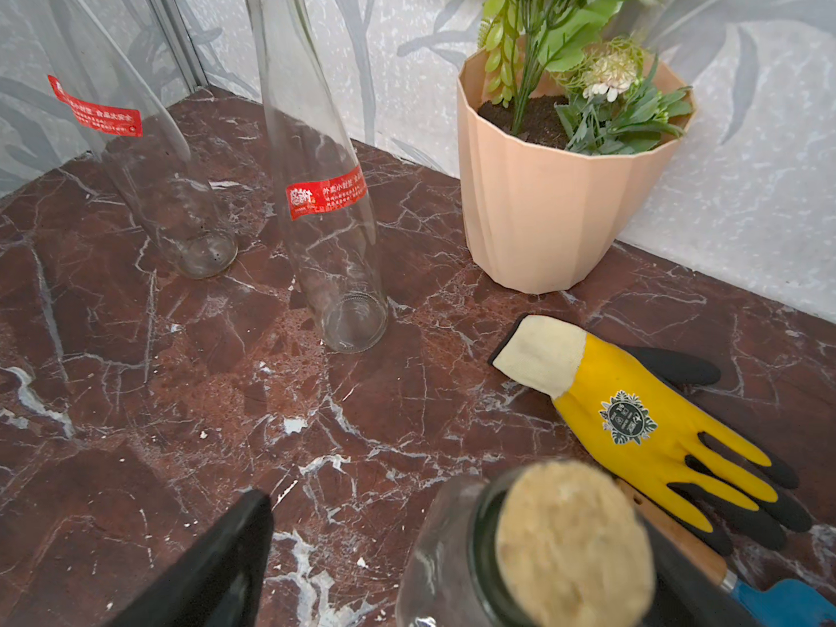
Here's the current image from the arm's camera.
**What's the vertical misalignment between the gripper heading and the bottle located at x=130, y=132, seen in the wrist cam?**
2.1 inches up

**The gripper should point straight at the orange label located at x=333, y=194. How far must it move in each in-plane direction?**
2.6 inches left; 1.0 inches up

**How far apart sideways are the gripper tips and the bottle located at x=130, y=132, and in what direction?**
9.8 inches left

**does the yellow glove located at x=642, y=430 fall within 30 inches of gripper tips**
yes

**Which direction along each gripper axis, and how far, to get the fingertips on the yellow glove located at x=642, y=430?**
7.0 inches right; 6.2 inches down; 7.1 inches forward

